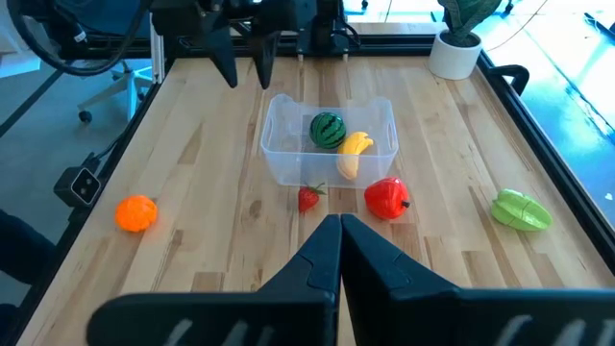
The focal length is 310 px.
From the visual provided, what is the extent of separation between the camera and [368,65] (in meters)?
0.73

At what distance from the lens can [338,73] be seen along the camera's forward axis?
0.70 metres

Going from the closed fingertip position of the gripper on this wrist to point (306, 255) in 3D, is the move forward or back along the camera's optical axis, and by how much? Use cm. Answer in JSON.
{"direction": "back", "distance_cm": 3.5}

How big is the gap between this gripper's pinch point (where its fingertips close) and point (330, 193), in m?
0.38

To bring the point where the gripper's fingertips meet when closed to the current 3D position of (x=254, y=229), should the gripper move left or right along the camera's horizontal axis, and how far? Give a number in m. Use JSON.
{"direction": "left", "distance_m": 0.094}

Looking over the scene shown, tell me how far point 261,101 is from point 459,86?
0.42 m

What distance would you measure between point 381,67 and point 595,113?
2032mm

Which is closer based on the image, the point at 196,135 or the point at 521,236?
the point at 521,236

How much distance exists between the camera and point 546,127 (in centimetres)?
186.4

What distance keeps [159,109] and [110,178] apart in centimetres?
18.0

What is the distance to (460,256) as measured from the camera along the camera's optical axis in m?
0.43

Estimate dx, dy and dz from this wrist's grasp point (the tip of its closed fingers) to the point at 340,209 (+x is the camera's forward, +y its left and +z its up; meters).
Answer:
(0.361, -0.032, -0.034)

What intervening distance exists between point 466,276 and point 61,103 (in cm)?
236.2

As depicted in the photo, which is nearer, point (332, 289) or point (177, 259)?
point (332, 289)

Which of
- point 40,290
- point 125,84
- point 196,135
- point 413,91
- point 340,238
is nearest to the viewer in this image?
point 340,238

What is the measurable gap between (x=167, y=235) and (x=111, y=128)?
164.5 cm

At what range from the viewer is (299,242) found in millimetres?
436

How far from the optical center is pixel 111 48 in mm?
740

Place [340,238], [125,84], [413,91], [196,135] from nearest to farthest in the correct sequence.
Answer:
[340,238] < [196,135] < [413,91] < [125,84]

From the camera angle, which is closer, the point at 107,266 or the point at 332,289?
the point at 332,289

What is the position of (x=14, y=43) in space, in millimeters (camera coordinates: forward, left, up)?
(2224, 2128, 932)

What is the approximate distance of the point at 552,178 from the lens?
512mm

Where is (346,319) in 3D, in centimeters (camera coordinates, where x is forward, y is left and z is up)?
(37.6, -4.1, -17.5)

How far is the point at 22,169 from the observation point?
1.56 m

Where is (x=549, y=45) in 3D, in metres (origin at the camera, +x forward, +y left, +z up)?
(2.497, -1.906, 1.036)

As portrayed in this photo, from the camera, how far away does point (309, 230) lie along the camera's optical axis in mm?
448

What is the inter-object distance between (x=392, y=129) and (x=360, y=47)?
1.127 ft
